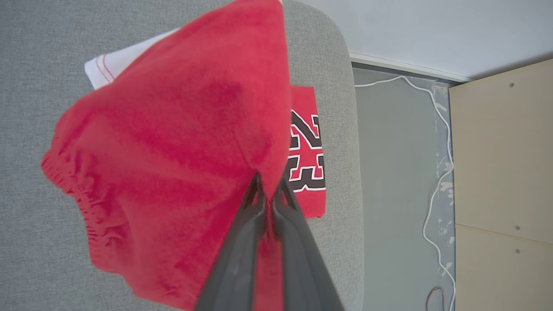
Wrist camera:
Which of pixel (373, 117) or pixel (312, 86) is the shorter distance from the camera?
Pixel (312, 86)
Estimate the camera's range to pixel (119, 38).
Around 19.9 centimeters
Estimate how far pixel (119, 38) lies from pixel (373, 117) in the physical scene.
Around 65.4 centimeters
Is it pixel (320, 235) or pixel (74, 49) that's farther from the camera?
Pixel (320, 235)
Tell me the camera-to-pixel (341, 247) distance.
Around 28.0 centimeters
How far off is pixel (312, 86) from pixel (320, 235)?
Around 18.9 centimeters
